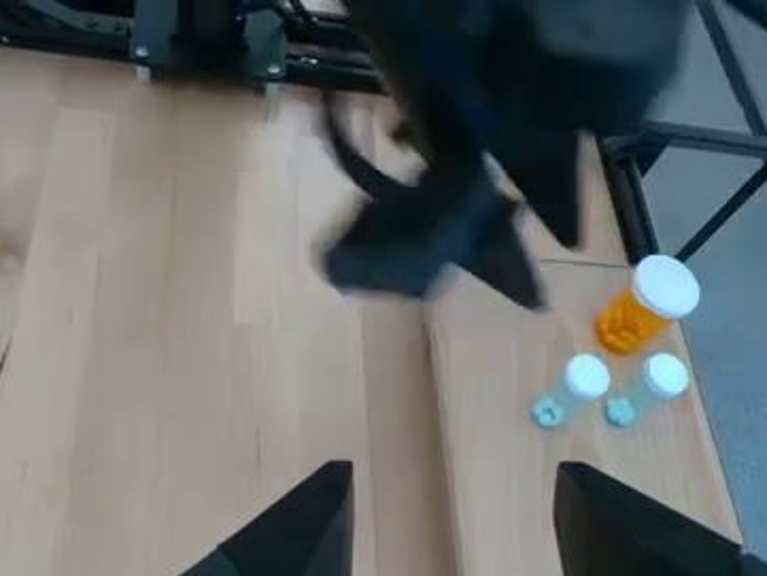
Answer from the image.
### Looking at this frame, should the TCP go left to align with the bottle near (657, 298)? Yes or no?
No.

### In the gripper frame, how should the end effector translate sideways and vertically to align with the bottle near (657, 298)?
Move 164 millimetres to the right and 54 millimetres down.

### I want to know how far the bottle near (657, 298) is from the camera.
I'd say 439 millimetres.

